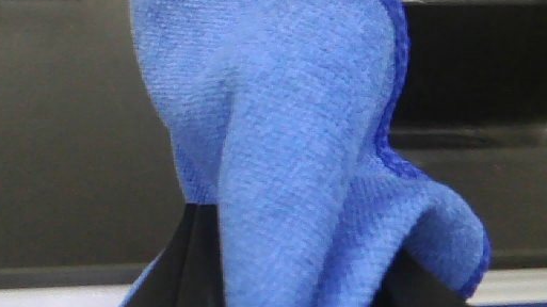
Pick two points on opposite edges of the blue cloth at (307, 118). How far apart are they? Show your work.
Physical size: about 5.4 cm
Edge pixels: (174, 159), (400, 90)
Apparent size = sqrt((400 - 174)^2 + (159 - 90)^2) = 236 px
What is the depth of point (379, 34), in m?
0.107
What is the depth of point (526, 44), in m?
0.912
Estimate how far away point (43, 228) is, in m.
0.445
